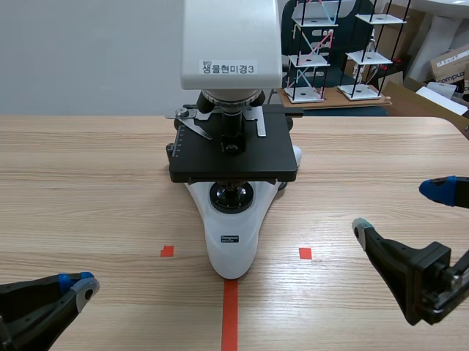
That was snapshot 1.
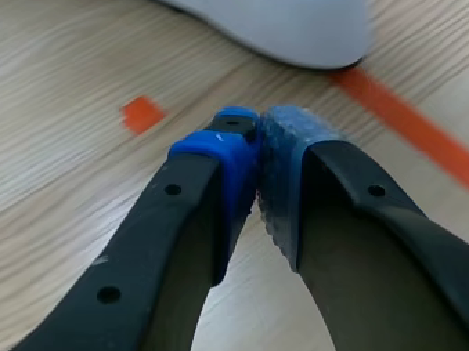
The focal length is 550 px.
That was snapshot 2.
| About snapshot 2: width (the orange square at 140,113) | 0.8 inches. |
